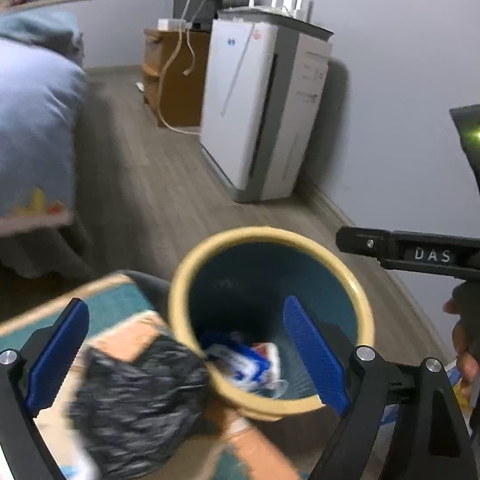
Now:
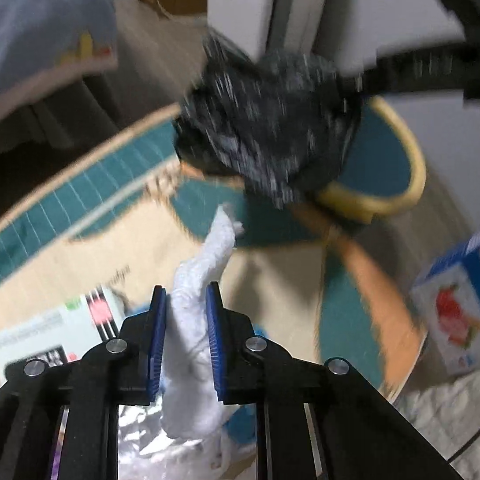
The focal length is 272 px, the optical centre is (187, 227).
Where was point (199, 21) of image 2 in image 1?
[192, 134]
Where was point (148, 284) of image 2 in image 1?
[58, 442]
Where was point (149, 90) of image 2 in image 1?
[127, 213]
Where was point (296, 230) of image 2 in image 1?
[197, 423]
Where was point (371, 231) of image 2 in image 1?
hidden
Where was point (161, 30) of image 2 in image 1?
[155, 141]
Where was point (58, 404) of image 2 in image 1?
on the gripper
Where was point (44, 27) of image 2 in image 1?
[1, 176]
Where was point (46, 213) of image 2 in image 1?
out of view
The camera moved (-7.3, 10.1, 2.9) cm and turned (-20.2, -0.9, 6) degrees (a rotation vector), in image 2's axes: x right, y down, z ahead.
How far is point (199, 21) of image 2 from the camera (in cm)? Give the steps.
In image 1: (192, 134)
Lens distortion: too large to triangulate
Depth by eye ≈ 101.7 cm
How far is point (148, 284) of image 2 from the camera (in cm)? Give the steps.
In image 1: (58, 442)
Lens distortion: too large to triangulate
Depth by eye ≈ 22.0 cm
